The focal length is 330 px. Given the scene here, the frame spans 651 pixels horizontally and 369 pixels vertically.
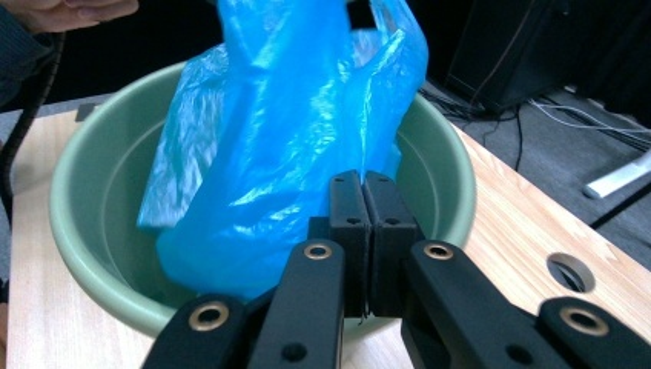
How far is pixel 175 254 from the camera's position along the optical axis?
137mm

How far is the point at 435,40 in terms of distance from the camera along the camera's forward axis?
1.57 meters

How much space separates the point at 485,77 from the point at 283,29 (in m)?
1.56

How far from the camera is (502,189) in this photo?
457 mm

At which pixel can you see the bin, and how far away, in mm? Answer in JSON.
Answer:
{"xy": [83, 231], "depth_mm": 144}

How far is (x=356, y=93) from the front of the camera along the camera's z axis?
14.8 cm

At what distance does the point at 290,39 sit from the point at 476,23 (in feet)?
4.99

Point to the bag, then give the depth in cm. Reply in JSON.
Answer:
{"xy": [292, 139], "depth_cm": 14.0}

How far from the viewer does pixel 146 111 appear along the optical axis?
0.702ft

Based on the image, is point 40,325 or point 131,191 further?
point 40,325

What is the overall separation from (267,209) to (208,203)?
0.080 feet

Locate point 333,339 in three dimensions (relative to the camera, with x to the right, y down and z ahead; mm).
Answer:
(1, 23, 50)

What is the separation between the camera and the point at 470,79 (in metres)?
1.53

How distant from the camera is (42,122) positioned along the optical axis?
1.598ft

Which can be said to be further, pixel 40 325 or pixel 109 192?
pixel 40 325

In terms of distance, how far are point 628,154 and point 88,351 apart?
207.6 cm

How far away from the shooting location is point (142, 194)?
0.700ft

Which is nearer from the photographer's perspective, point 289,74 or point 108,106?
point 289,74

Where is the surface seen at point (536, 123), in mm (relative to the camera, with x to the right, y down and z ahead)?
(1065, -303, 1670)
